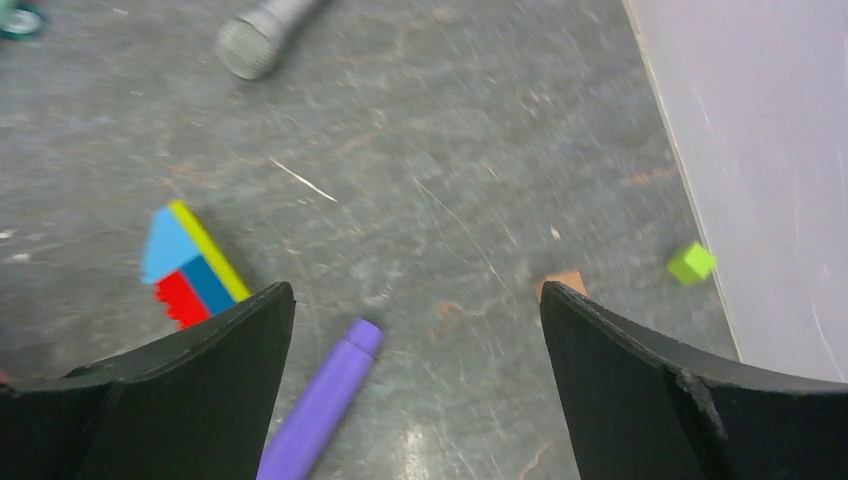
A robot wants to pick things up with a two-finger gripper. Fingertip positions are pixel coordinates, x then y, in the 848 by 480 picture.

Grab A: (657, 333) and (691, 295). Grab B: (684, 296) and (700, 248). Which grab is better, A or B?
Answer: B

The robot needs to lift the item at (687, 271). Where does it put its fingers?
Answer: [[660, 288], [695, 235]]

